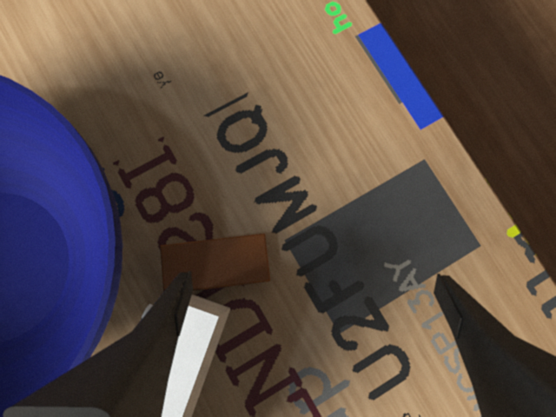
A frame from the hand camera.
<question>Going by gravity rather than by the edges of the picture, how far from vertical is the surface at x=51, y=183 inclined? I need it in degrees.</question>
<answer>49 degrees</answer>
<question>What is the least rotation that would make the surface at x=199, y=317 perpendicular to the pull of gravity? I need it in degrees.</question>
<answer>0 degrees</answer>
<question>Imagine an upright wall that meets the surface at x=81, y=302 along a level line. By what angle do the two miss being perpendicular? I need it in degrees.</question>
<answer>42 degrees</answer>
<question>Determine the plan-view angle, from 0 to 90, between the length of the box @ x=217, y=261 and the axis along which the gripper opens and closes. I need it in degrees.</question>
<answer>8 degrees</answer>
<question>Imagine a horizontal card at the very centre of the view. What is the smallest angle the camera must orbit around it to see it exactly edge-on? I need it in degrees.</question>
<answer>79 degrees</answer>
